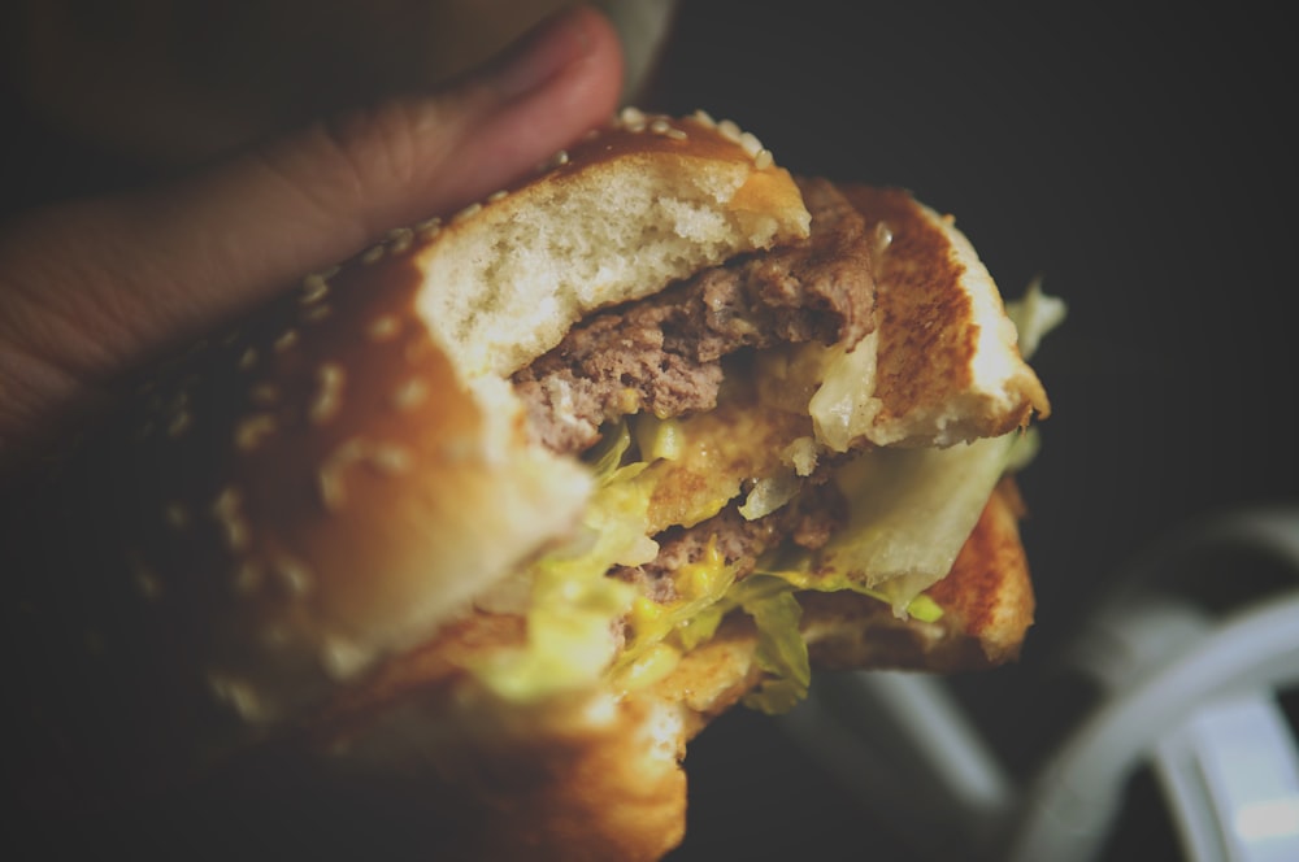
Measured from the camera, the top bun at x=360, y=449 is 8.7cm away.
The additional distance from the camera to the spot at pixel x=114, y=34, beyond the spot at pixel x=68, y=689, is 6.0cm.
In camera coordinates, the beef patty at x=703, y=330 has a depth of 11.5cm.
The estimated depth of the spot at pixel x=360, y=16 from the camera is 16.1cm.
